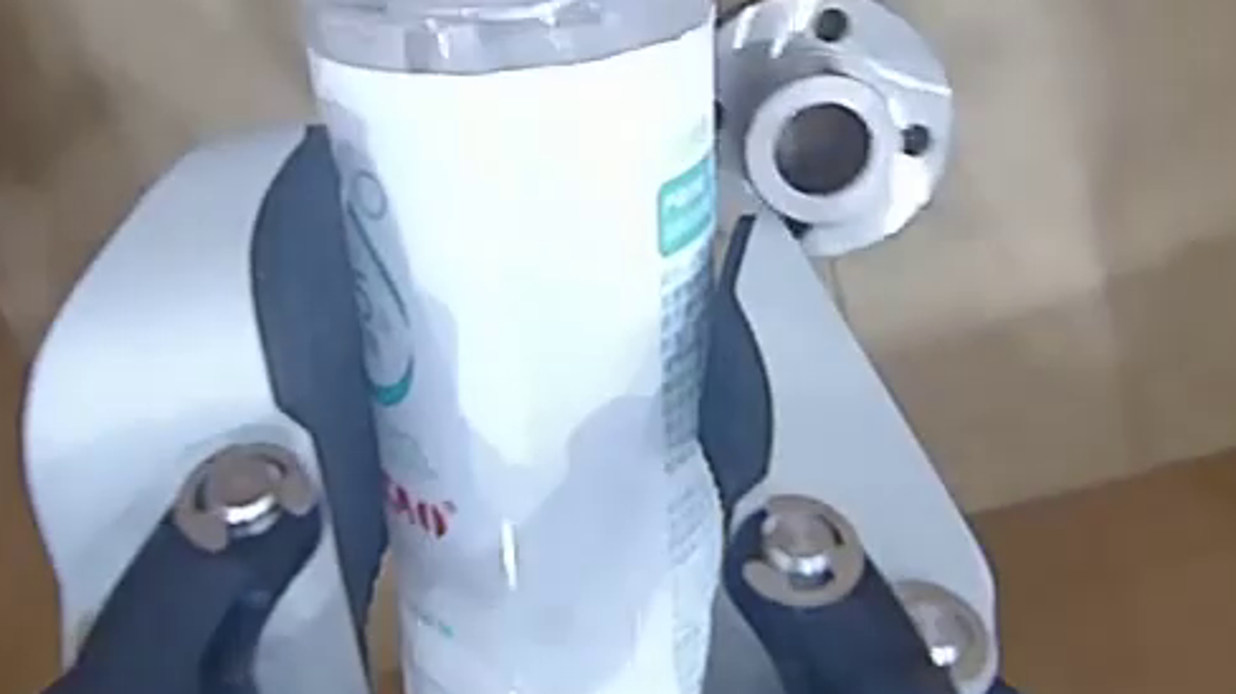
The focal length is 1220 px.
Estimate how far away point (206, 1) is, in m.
0.241
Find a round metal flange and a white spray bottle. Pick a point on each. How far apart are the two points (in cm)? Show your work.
Round metal flange: pixel (834, 97), depth ~ 22.7 cm
White spray bottle: pixel (507, 41), depth ~ 10.1 cm
Offset in the image plane ~ 5.9 cm
Depth offset = 22.7 - 10.1 = 12.6 cm
Distance = sqrt(offset in the image plane**2 + depth offset**2) = sqrt(5.9**2 + 12.6**2) = 13.9 cm
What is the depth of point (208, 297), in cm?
8.8
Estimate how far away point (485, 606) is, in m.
0.124
